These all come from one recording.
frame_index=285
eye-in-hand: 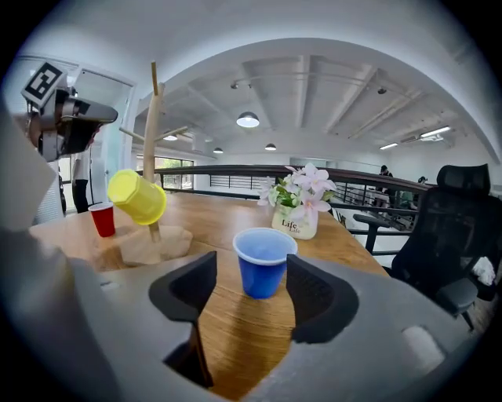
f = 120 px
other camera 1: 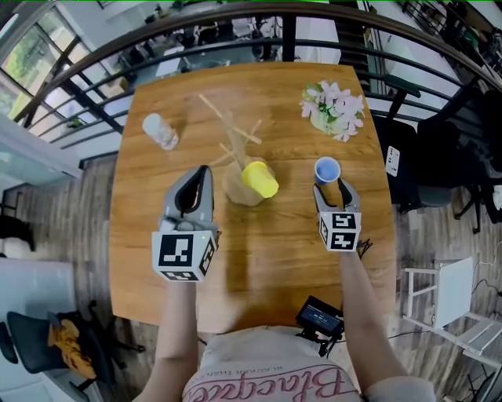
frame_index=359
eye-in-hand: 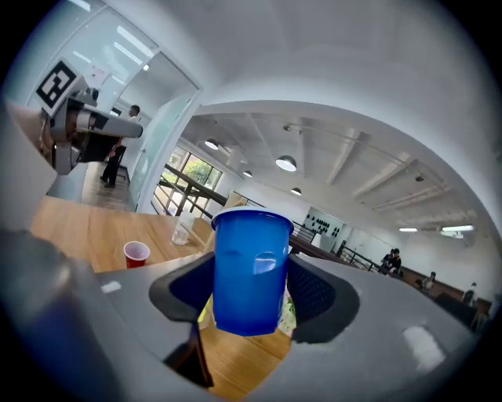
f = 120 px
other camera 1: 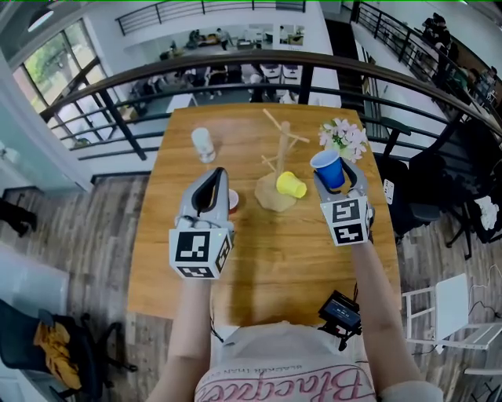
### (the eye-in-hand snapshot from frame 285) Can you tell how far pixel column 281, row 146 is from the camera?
Its depth is about 6.13 m.

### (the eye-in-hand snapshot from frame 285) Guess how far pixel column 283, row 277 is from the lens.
The camera is 0.16 m from pixel column 283, row 277.

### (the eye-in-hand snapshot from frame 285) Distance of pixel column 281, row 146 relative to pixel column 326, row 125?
About 2.56 m apart.

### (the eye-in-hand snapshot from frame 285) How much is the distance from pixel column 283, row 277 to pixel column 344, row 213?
Estimated: 5.20 m.

